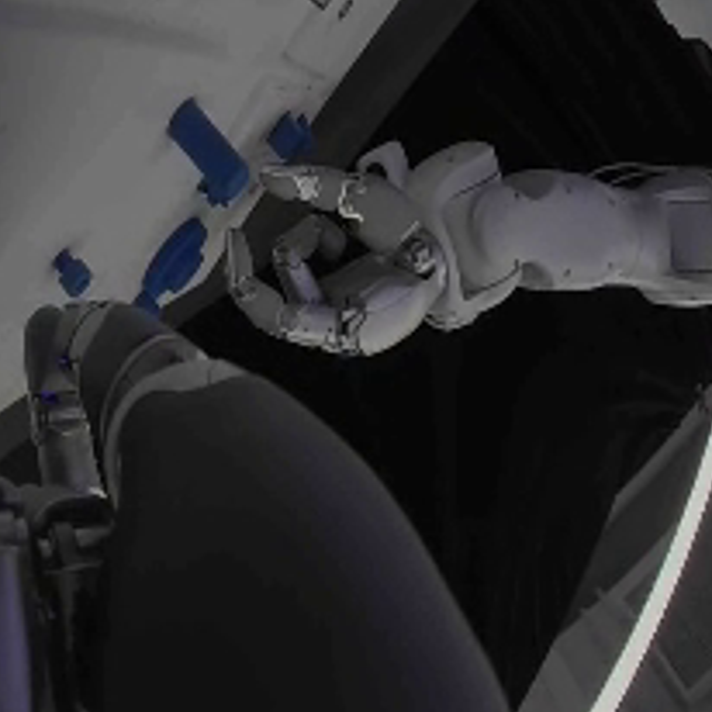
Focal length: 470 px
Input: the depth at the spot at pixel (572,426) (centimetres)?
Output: The camera is 111 centimetres from the spot at pixel (572,426).
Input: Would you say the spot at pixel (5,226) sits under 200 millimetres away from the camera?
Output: Yes
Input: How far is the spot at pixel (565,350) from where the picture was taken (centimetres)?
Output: Depth: 109 centimetres.
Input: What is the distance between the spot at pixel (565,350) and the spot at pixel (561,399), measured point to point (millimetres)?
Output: I'd say 86 millimetres.
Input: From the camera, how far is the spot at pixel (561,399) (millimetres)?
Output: It's roughly 1084 millimetres from the lens.
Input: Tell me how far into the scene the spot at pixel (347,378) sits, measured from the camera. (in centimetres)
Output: That's 99 centimetres.
